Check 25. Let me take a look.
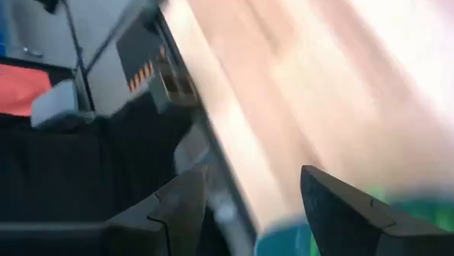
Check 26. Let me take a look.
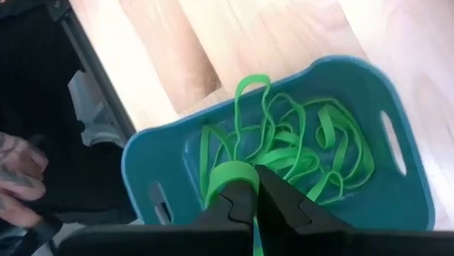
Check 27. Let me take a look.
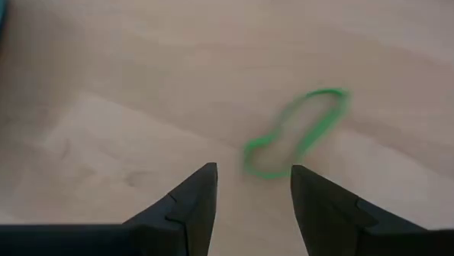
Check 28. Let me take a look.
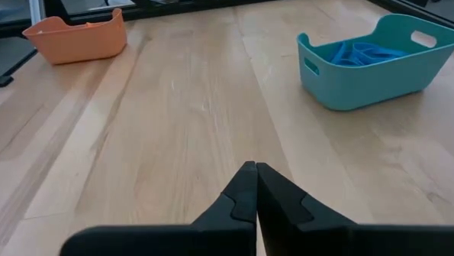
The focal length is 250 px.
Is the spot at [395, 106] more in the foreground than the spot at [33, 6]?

Yep.

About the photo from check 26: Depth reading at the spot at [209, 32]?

The spot at [209, 32] sits about 18.5 centimetres away.

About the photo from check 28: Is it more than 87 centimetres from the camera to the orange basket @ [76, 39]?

Nope.

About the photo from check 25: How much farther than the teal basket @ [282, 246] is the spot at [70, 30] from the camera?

221.6 centimetres.

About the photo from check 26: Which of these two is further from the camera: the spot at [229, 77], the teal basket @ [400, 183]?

My answer is the spot at [229, 77].

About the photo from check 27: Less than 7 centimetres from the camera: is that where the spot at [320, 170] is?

Nope.

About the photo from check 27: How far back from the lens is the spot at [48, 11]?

It's roughly 17.2 centimetres from the lens.

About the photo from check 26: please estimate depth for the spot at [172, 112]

That's 20.6 centimetres.

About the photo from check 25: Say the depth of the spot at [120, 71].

190.8 centimetres.

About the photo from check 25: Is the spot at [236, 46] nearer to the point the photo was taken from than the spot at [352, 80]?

Nope.

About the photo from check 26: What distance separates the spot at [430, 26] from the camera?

Depth: 14.0 centimetres.

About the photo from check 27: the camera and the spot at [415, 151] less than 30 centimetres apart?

Yep.

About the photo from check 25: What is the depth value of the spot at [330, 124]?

It's 21.9 centimetres away.

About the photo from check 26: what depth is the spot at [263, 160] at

16.1 centimetres.

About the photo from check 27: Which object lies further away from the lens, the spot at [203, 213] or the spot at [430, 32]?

The spot at [430, 32] is the farther one.

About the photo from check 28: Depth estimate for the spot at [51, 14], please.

Approximately 58.3 centimetres.

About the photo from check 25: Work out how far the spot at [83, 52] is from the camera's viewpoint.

I'd say 227.3 centimetres.

